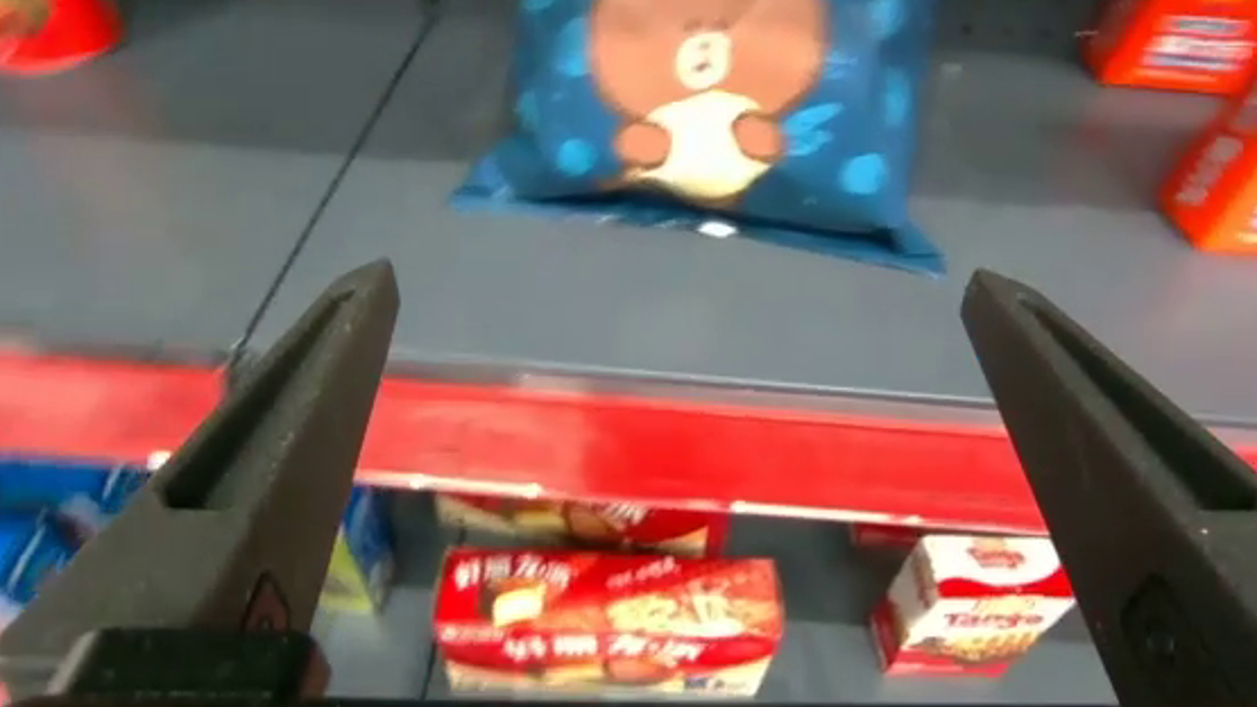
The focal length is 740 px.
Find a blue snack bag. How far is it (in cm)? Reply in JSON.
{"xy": [730, 16], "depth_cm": 26.5}
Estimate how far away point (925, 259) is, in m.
0.31
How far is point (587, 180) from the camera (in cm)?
30.0
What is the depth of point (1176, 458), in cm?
8.5
